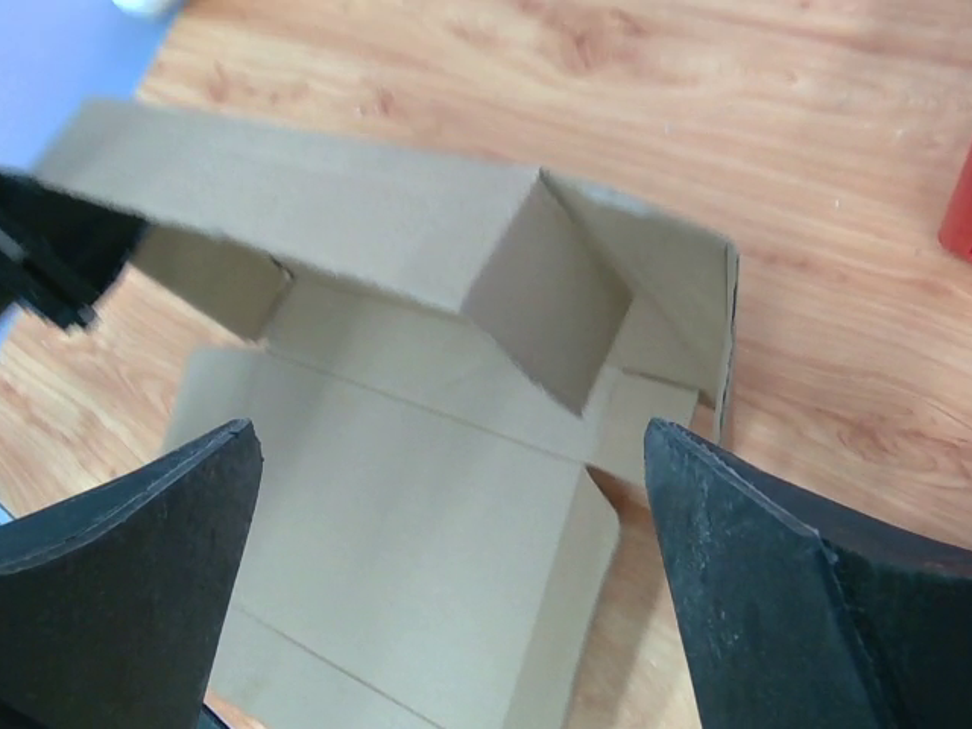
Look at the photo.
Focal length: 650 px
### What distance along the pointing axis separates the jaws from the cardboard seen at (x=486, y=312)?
Approx. 6.0 cm.

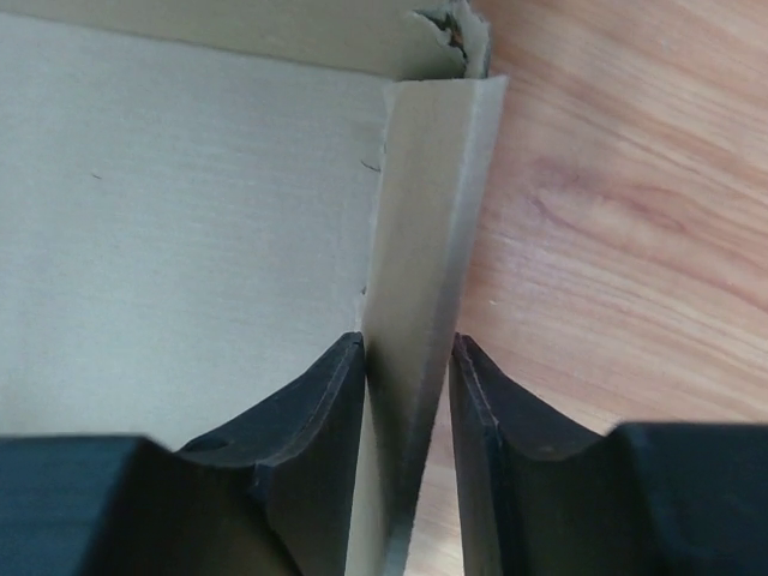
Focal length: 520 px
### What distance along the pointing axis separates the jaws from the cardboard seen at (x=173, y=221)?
Approx. 3.2 cm.

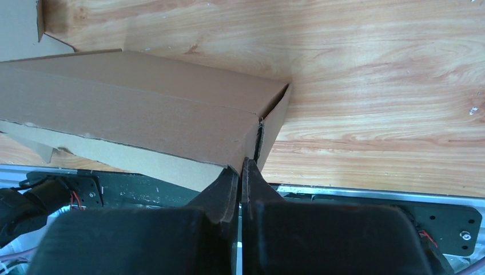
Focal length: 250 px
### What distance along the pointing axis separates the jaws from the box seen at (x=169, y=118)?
Approx. 3.0 cm.

